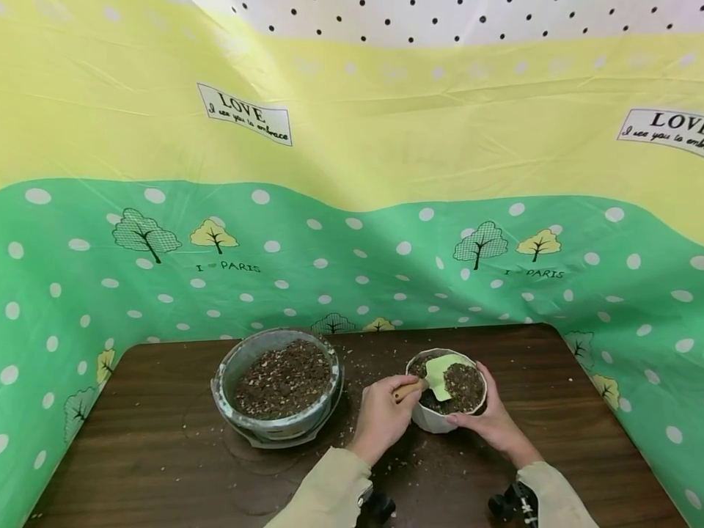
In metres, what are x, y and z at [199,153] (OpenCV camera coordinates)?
(-0.209, -0.169, 0.483)

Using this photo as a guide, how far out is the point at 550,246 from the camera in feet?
2.039

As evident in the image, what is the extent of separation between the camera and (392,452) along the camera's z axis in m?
0.594

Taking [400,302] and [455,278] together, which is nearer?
[455,278]

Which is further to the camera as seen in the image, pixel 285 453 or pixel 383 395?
pixel 285 453

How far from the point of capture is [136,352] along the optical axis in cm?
78.3

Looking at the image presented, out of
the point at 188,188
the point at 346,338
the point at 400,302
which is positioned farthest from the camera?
the point at 346,338

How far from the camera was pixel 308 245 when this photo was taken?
61.2 centimetres

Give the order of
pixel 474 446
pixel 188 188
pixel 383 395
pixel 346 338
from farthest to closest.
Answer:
pixel 346 338 > pixel 474 446 > pixel 188 188 > pixel 383 395

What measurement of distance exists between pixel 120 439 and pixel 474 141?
2.642 ft

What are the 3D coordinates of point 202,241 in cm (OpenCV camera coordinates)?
(-25.3, -4.3, 59.9)

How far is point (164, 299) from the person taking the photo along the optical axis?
2.301ft

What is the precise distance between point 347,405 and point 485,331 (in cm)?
38.3

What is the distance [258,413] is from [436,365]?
1.007 feet

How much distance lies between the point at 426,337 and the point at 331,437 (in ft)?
1.041

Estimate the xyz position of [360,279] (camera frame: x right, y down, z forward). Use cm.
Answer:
(1.8, 3.3, 67.8)

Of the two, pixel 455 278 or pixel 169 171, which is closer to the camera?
pixel 169 171

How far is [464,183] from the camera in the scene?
53.3 cm

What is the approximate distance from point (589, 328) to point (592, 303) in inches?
3.15

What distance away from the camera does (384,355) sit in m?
0.755

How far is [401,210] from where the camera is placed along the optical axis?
55.5 cm

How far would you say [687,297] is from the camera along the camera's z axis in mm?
484

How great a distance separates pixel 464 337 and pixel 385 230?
40.0 centimetres
